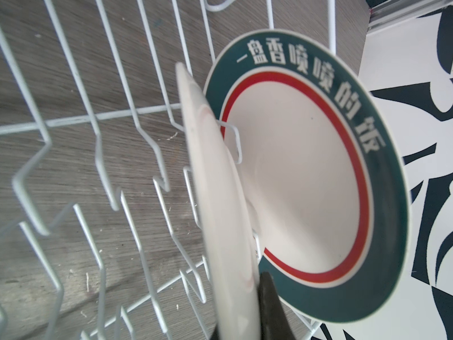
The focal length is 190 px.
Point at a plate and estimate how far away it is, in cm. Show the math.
Pixel: (352, 225)
Opposite edges: (273, 30), (361, 318)
Size in pixels = √((361 − 273)² + (318 − 30)²) = 301 px
Physical size ≈ 15.2 cm
Distance from the camera = focal length × physical size / size in pixels = 190 × 15.2 / 301 = 9.6 cm
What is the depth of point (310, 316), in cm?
13.4
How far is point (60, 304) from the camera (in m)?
0.153
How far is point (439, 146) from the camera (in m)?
0.329
